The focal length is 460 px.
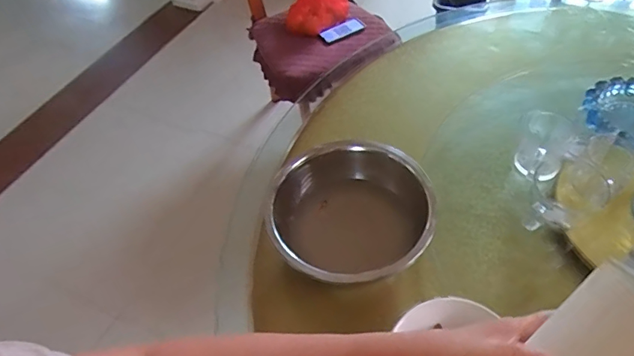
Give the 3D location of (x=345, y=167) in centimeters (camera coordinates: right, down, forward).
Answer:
(4.8, -1.8, 76.2)

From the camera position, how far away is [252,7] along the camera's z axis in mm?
1720

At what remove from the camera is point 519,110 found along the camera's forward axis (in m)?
0.929

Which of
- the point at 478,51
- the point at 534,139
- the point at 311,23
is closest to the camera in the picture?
the point at 534,139

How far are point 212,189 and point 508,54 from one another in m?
1.295

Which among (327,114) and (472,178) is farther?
(327,114)

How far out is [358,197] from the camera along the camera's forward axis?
77.8 cm

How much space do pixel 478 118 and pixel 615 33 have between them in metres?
0.417

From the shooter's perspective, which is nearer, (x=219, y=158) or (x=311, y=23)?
(x=311, y=23)

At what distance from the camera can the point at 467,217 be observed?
2.569 feet

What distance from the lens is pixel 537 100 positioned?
0.934 metres

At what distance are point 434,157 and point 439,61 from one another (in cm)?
25.0

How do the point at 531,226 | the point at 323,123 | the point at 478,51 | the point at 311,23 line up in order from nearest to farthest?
the point at 531,226
the point at 323,123
the point at 478,51
the point at 311,23

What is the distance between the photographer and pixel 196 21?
2.533m

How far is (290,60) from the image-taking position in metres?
1.599

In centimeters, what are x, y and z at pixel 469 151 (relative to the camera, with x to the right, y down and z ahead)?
(30.4, -5.2, 90.6)

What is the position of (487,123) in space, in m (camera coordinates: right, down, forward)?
(0.354, -0.113, 0.939)

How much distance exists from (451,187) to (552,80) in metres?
0.372

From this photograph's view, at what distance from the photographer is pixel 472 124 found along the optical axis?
0.944 meters

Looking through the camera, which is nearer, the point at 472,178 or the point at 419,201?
the point at 419,201

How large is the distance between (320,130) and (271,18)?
92.9 centimetres

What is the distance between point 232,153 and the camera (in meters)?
1.874

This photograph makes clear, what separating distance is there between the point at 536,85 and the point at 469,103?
14.5 centimetres
